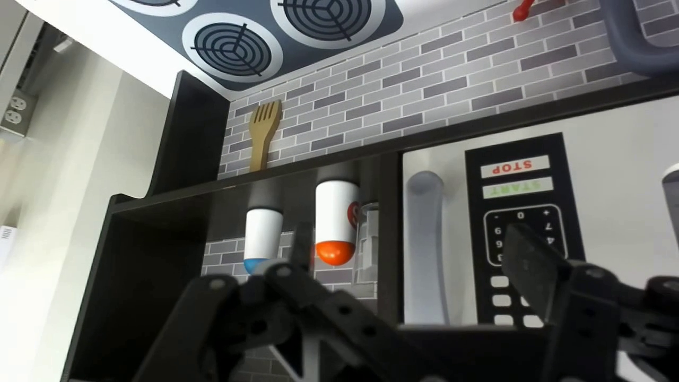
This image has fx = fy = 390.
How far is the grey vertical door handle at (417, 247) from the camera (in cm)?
20.0
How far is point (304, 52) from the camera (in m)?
0.461
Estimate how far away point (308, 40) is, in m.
0.443
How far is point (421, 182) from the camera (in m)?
0.201
